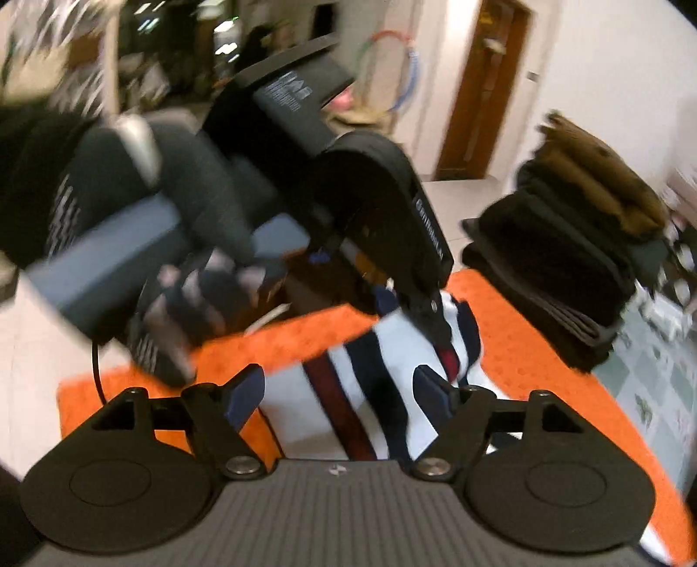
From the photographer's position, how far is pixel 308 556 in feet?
0.115

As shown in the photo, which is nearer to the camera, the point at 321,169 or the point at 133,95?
the point at 321,169

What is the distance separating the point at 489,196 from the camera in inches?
104.09

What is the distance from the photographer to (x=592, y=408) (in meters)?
0.288

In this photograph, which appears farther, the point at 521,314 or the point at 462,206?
the point at 462,206

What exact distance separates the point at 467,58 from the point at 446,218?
1.539 metres

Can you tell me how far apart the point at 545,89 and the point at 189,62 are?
176.82 inches

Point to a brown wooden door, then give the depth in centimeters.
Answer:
[482,91], 260.9 centimeters

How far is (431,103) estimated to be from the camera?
222.6 centimetres

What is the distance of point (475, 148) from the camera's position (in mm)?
3075

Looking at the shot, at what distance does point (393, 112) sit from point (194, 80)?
304.2 cm

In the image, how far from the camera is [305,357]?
1.008 feet

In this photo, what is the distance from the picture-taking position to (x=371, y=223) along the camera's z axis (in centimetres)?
16.1

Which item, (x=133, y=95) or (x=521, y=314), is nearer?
(x=521, y=314)

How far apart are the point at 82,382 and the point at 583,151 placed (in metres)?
0.593

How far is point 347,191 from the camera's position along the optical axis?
15.1 centimetres

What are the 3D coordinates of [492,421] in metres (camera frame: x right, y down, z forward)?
(0.042, 0.035, 0.076)

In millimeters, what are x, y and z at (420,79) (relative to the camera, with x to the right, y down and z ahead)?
(653, -1711, 2145)

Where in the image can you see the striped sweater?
(348, 393)
